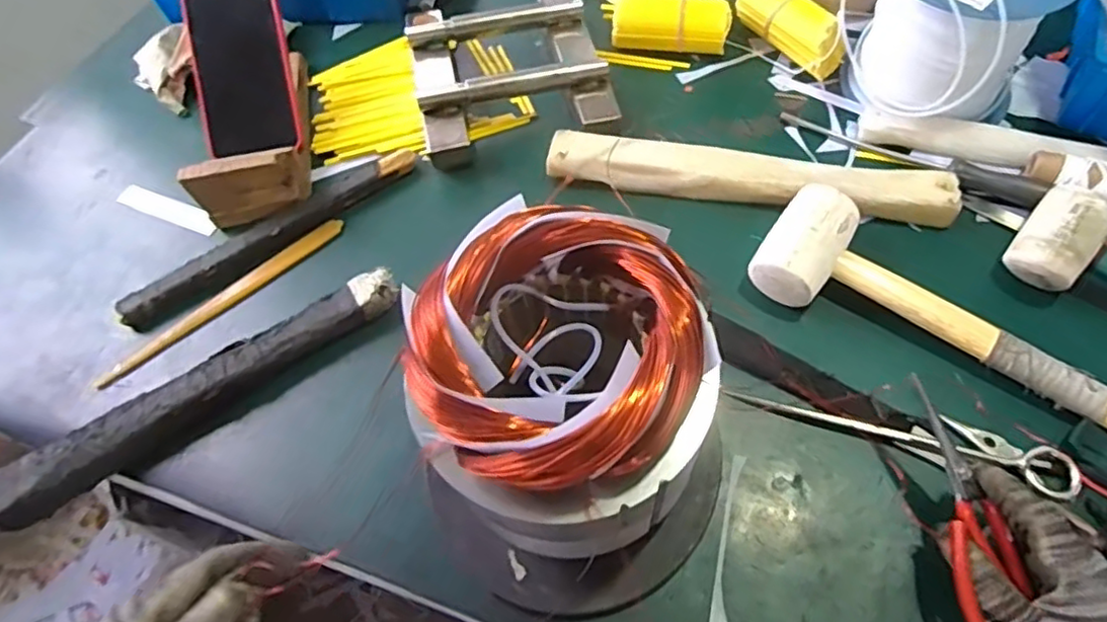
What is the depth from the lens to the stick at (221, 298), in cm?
52.6
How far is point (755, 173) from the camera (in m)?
0.536
